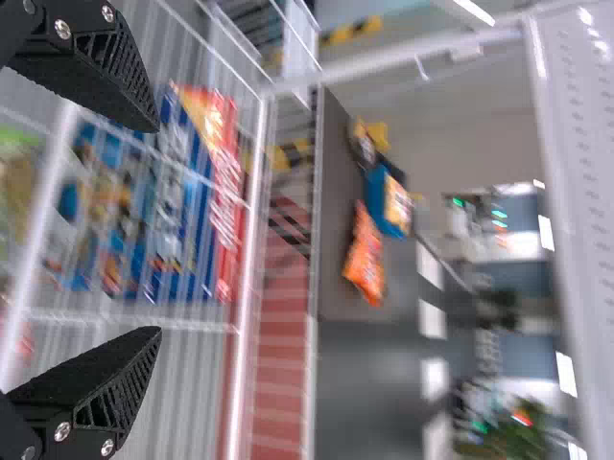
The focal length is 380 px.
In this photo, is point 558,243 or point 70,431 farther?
point 558,243

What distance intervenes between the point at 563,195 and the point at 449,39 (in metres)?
0.227

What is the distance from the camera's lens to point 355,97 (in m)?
1.673

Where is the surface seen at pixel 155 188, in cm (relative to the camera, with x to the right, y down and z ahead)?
(-18.1, -4.6, 43.9)

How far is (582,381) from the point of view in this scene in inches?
11.62

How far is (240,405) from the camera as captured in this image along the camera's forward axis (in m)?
0.436

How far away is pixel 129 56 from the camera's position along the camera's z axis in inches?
5.22

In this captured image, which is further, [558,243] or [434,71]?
[434,71]

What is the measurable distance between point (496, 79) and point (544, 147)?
1267 millimetres

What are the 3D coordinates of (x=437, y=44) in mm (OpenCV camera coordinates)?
(151, -220, 449)

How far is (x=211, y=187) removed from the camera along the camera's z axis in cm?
46.9

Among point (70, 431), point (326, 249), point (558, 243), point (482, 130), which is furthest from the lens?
point (482, 130)

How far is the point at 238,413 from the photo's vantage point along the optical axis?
0.448 meters

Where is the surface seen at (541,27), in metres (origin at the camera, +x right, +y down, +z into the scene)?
(0.244, -0.213, 0.396)

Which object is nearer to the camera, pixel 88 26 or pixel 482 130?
pixel 88 26

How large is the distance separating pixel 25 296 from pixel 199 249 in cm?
21.0

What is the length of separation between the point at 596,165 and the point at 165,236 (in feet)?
1.445

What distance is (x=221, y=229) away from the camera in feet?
1.554

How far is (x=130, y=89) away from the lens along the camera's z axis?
13.7 cm

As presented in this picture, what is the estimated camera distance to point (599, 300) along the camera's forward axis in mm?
305

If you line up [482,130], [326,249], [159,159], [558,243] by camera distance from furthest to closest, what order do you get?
[482,130], [326,249], [159,159], [558,243]

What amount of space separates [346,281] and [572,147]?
3.074 ft

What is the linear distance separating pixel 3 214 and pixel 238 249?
11.28 inches
